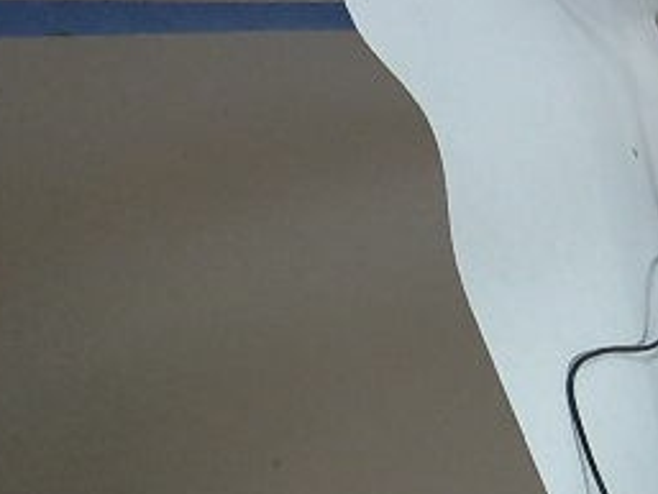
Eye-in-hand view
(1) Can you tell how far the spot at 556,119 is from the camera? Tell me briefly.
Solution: Maybe 73.5 cm.
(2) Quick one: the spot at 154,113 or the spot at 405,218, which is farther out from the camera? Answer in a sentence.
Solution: That would be the spot at 405,218.
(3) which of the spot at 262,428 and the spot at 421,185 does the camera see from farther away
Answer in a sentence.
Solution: I think the spot at 421,185.
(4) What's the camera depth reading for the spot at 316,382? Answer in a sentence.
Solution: It's roughly 31.5 cm from the lens.
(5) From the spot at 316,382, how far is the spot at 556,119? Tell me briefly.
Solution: Best guess: 45.8 cm.
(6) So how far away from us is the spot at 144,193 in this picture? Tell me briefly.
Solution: Looks like 29.5 cm.
